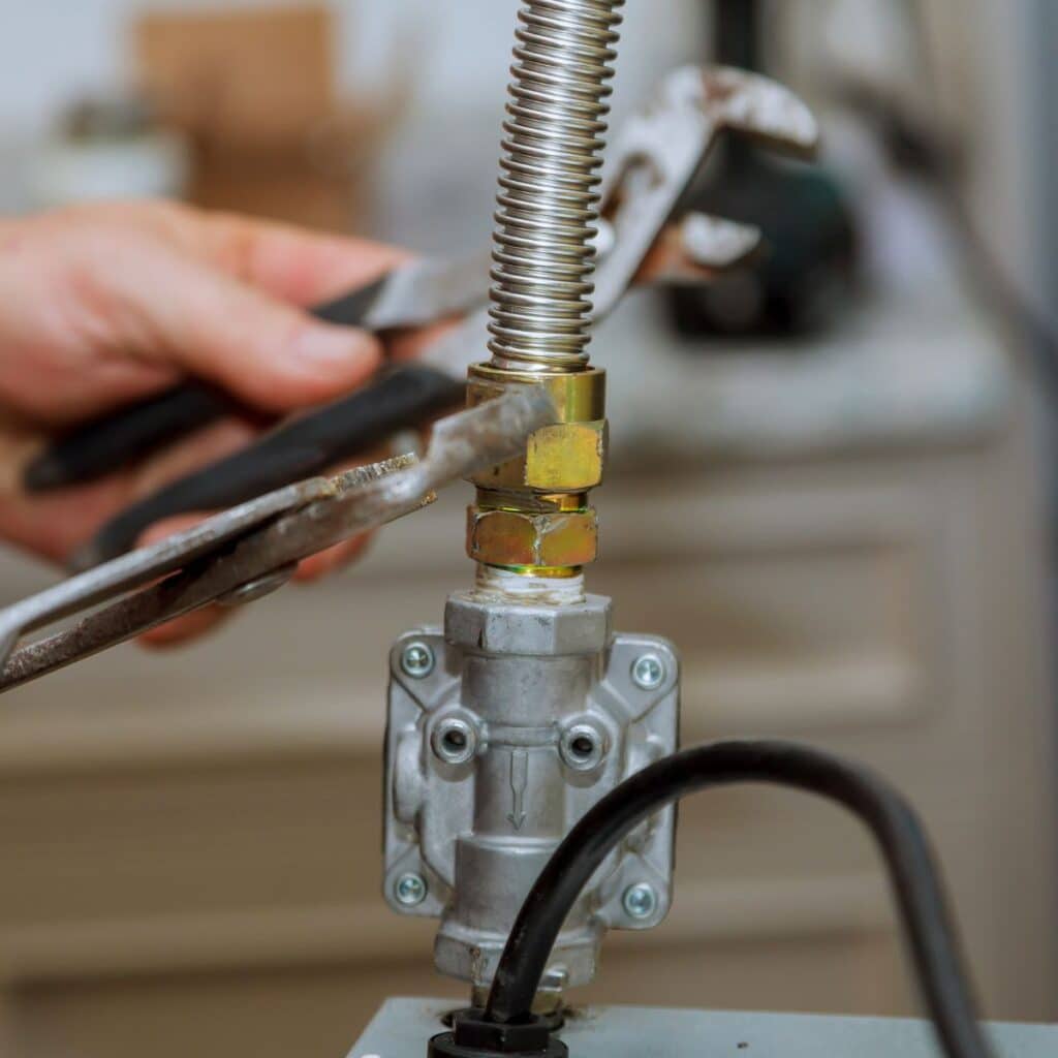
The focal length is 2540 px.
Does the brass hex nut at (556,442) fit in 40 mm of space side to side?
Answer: Yes
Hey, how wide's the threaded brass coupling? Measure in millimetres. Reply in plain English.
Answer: Just about 25 mm.
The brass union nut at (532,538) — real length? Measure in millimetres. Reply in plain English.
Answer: I'd put the brass union nut at (532,538) at 26 mm.
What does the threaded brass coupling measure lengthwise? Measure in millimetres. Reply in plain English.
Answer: Somewhere around 40 mm.
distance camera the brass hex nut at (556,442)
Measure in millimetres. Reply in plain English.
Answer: Depth: 507 mm.
